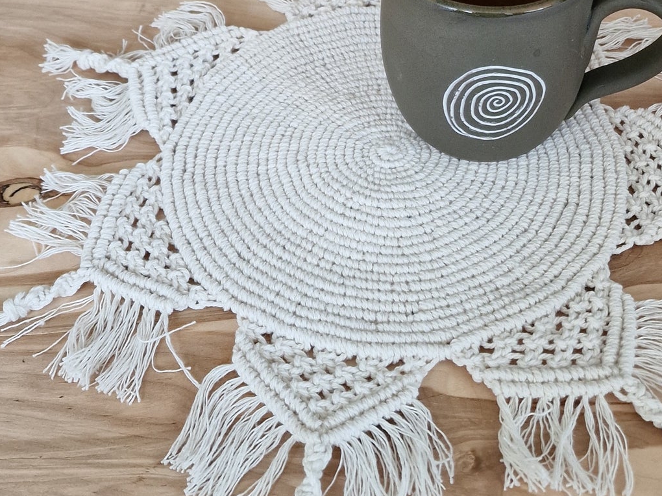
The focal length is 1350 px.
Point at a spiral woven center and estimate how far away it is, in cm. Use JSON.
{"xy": [377, 199], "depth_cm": 59.2}
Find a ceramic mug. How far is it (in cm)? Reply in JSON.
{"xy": [504, 24], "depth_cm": 53.6}
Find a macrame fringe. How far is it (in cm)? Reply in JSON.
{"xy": [266, 446], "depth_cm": 51.6}
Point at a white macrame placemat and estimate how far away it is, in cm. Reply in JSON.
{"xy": [386, 262], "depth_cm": 56.6}
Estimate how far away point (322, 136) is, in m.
0.623
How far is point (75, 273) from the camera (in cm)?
57.0
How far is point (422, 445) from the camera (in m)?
0.515
